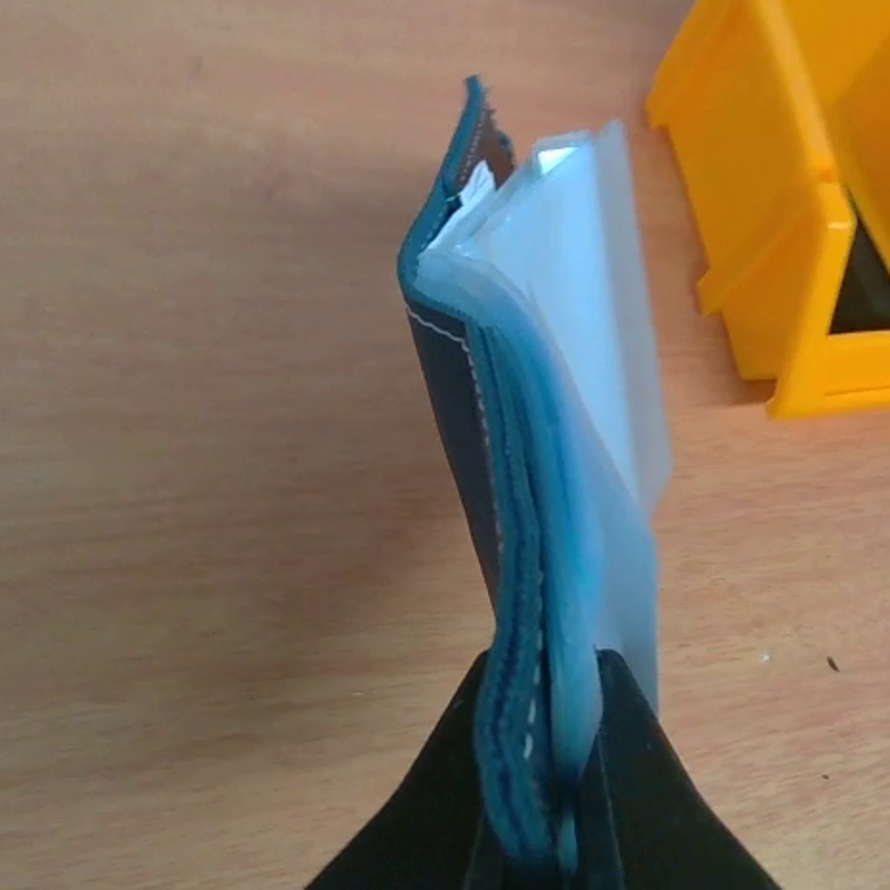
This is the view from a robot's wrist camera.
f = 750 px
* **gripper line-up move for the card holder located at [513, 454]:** Left: 0.2 inches, then up: 1.3 inches
